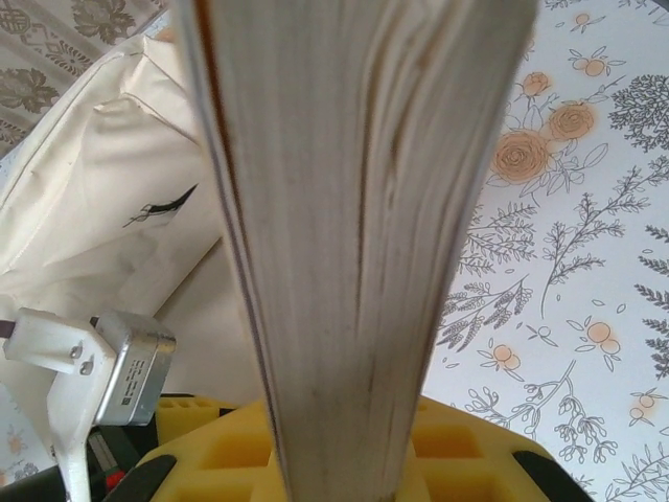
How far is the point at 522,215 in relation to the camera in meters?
0.280

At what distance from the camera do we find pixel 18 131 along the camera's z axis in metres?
0.546

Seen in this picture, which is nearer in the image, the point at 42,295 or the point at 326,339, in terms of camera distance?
the point at 326,339

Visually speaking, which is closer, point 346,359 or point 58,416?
point 346,359

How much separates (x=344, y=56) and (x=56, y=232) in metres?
0.383

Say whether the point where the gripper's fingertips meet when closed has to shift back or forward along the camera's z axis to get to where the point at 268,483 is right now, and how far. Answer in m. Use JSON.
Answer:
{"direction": "back", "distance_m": 0.036}

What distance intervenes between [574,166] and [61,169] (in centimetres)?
43.1

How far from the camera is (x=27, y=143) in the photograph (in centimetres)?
36.8

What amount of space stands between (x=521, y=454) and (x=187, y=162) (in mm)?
329

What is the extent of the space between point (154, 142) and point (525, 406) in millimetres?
347

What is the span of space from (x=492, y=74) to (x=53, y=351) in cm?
20.2

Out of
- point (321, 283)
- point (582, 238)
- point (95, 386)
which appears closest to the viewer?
point (321, 283)

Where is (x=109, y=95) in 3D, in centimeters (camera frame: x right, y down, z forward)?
(-20.6, -14.0, 36.4)

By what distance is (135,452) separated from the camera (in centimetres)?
18.8

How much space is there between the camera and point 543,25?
0.306 m

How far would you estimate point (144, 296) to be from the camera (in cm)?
32.1

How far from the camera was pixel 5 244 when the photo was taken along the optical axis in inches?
15.50

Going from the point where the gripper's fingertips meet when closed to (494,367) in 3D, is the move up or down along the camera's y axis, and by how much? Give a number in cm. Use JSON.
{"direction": "down", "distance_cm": 4.1}

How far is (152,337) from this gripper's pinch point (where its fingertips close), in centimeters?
11.8

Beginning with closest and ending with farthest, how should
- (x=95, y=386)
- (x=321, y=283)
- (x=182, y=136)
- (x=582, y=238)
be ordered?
(x=321, y=283) < (x=95, y=386) < (x=582, y=238) < (x=182, y=136)

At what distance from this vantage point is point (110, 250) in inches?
13.09

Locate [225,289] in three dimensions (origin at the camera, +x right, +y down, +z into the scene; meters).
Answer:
(-0.086, 0.030, 0.314)

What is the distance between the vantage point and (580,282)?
0.847 feet

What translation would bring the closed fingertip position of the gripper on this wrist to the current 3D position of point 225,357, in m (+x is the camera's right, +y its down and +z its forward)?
(-0.085, 0.044, 0.210)

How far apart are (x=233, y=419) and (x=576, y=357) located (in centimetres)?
24.4

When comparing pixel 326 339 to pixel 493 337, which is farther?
pixel 493 337

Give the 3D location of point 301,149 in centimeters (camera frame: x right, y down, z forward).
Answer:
(-0.4, -1.1, 4.5)
